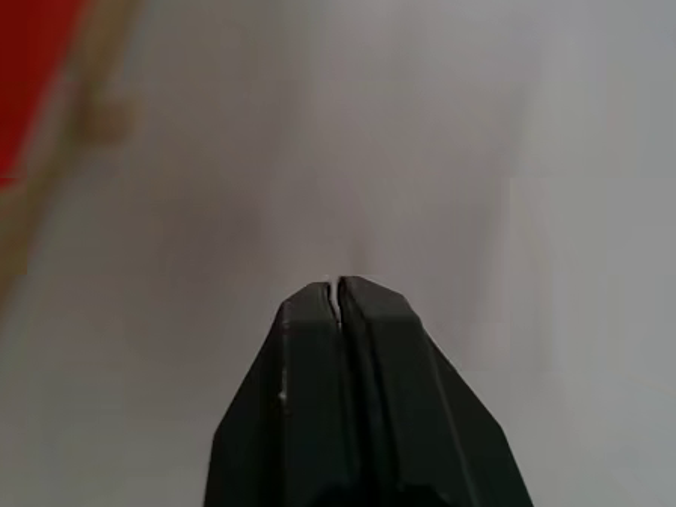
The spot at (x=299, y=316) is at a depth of 0.076 meters.
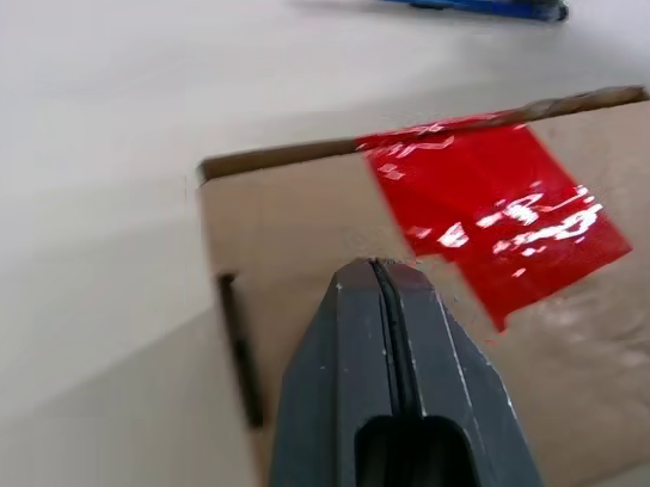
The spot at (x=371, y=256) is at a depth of 0.109 meters.
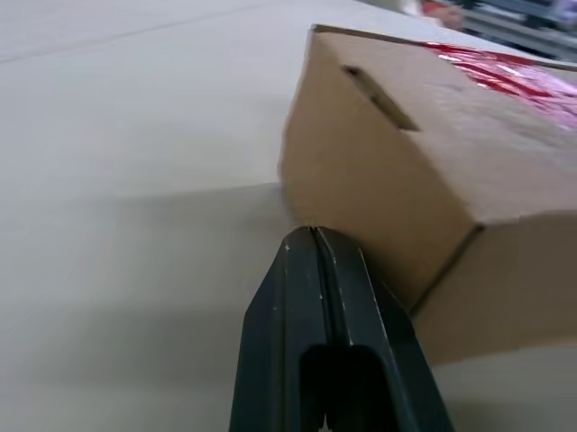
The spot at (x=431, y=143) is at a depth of 0.072 meters.
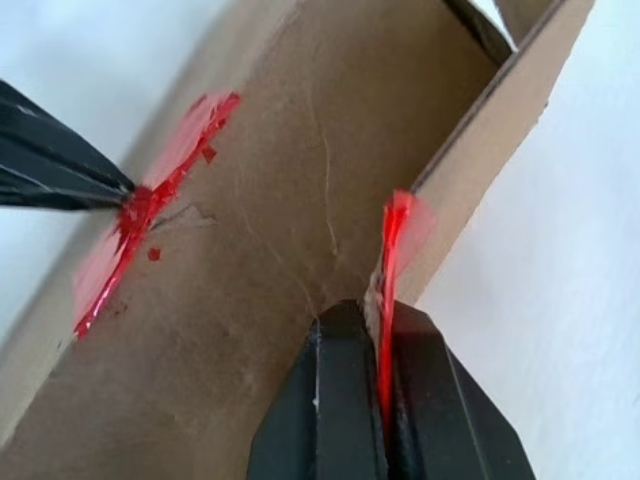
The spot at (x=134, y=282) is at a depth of 0.099 meters.
